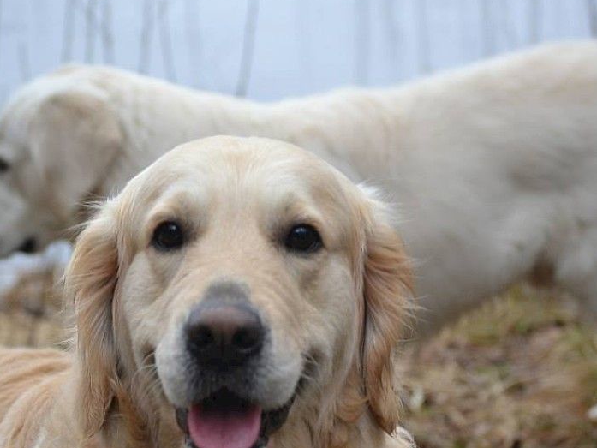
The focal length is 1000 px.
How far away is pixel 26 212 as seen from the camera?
4.77 m

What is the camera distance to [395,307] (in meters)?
2.51

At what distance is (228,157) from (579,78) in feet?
8.61

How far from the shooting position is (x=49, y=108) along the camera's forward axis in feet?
14.7

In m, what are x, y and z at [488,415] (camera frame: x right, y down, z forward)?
(0.95, 0.96, 5.02)

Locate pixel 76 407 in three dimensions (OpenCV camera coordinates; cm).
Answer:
(-54, 44, 239)

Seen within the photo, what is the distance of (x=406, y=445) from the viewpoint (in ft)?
8.63

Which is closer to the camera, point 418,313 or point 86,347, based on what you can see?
point 86,347

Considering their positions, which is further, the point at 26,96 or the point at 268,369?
the point at 26,96

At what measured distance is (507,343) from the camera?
239 inches

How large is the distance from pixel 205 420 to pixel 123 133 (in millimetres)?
2579

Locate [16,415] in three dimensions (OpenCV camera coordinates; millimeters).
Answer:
(-767, 520, 2690)

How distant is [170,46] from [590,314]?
3.00 metres

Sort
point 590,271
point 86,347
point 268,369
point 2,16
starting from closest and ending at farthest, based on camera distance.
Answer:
point 268,369 < point 86,347 < point 590,271 < point 2,16

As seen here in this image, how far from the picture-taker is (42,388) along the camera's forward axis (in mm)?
2755

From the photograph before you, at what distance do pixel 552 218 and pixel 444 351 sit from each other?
1.89 m

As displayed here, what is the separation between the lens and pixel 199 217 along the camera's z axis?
2222mm

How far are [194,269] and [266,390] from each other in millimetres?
296

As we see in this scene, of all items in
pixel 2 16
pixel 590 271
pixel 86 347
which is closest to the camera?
pixel 86 347

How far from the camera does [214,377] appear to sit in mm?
2031

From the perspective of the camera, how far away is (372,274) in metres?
2.53

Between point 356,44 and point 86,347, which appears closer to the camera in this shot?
point 86,347

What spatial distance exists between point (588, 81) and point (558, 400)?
1662 mm
